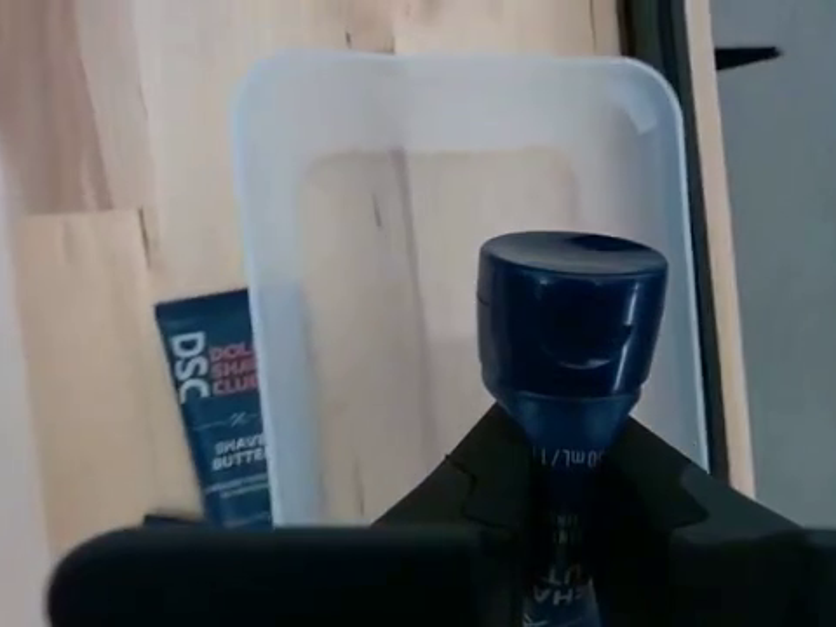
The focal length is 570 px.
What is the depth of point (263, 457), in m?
0.180
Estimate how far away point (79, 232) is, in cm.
18.7
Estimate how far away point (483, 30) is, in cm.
22.1
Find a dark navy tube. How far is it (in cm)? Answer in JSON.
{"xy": [202, 323], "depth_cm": 18.8}
